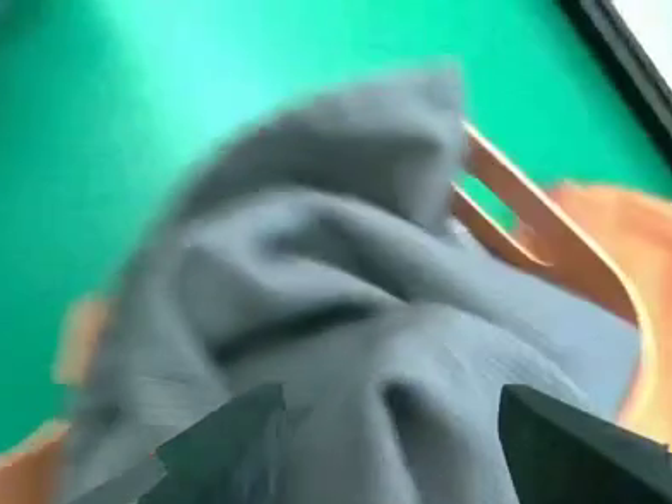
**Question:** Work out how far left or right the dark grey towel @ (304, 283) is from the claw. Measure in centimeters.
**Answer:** Left 2.6cm.

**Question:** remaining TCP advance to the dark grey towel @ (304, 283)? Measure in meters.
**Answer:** 0.076m.

